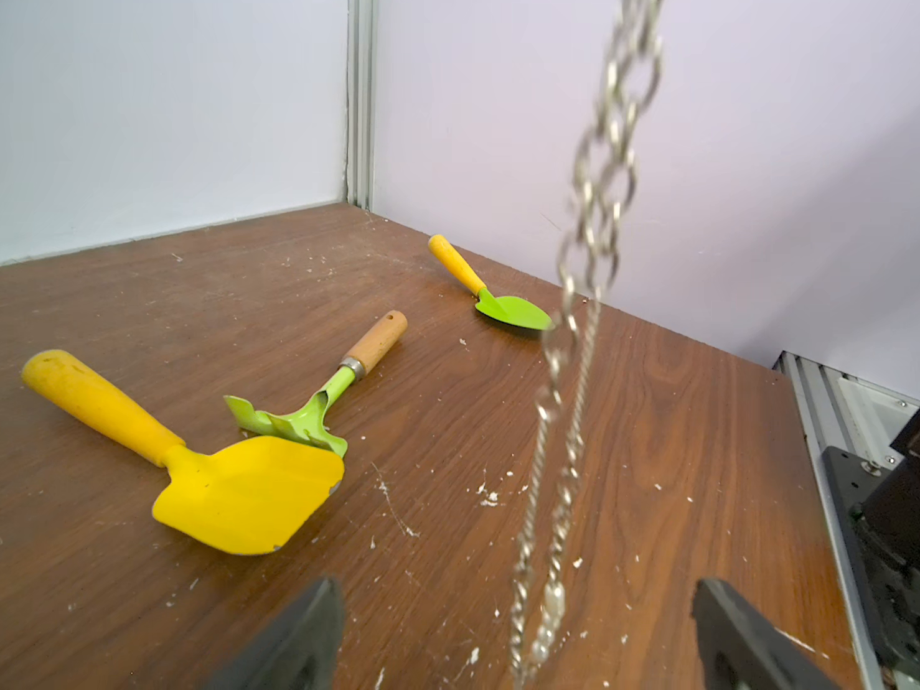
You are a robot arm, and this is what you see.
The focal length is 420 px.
Which of these is nearer to the robot's fingertips: the yellow spade near (x=239, y=499) or the green toy trowel near (x=509, y=310)?
Answer:
yellow spade
